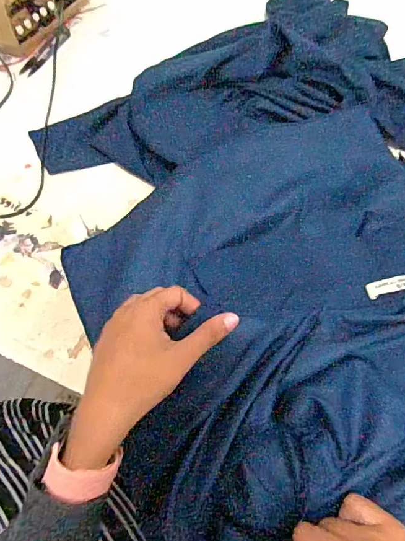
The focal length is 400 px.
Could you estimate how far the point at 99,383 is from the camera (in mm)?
291

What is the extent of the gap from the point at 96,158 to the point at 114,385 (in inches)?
12.32

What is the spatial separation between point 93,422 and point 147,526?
89 mm

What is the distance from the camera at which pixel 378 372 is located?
34.6 centimetres

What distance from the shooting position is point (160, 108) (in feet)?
1.657

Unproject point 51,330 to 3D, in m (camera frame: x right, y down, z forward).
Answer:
(-0.151, 0.060, 0.403)

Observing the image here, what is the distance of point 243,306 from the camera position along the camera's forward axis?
1.196ft

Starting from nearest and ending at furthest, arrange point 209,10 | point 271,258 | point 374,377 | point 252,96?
1. point 374,377
2. point 271,258
3. point 252,96
4. point 209,10

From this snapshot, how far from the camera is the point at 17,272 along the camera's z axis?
43.4 cm

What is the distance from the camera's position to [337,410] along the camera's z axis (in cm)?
33.0

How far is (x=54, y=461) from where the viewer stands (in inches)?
10.92

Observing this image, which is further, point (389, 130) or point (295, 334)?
point (389, 130)

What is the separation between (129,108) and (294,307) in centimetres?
33.7

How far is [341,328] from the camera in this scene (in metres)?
0.361

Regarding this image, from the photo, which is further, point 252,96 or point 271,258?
point 252,96

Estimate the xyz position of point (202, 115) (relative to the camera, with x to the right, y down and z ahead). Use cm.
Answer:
(0.0, -19.2, 49.3)

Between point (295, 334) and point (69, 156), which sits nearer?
point (295, 334)

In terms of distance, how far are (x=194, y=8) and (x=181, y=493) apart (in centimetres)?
74.4

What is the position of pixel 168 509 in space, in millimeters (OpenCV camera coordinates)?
(-26, 180, 299)

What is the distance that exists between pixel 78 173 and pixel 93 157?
26mm

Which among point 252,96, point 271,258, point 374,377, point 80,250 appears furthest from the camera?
point 252,96

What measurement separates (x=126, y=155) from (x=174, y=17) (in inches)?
13.80

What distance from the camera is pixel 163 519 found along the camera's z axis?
29.6 centimetres
